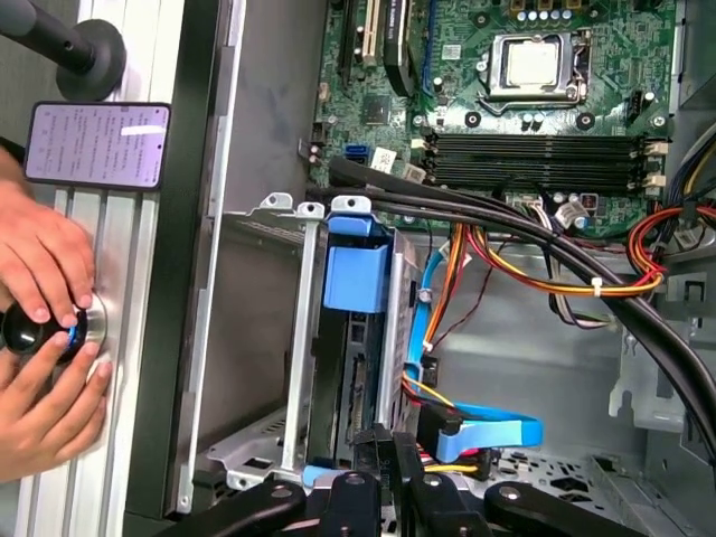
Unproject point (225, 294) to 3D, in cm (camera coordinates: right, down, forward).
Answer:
(-7.4, 1.1, 24.5)

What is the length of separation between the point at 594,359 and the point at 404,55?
23.8 cm

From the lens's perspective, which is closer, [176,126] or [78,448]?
[176,126]

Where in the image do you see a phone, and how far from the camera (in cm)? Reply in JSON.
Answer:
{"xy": [99, 144], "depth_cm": 40.5}

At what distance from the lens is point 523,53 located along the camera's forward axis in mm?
308

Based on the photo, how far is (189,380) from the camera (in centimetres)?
18.9

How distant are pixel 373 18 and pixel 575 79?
15.2 centimetres

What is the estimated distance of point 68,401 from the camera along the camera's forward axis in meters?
0.370

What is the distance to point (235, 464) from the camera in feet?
0.648

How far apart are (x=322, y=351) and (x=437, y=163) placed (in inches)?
7.22

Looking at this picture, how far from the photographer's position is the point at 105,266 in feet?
1.343

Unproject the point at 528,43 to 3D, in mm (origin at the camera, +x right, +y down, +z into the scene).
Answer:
(119, -162, 308)

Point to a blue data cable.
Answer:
(481, 430)

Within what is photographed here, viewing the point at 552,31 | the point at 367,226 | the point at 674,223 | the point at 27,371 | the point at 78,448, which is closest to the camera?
the point at 367,226

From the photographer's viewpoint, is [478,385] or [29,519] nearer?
[478,385]

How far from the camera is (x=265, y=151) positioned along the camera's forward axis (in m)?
0.281

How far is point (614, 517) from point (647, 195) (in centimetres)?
19.6

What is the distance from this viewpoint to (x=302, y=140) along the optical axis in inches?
13.06

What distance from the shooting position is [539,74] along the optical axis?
0.304 meters
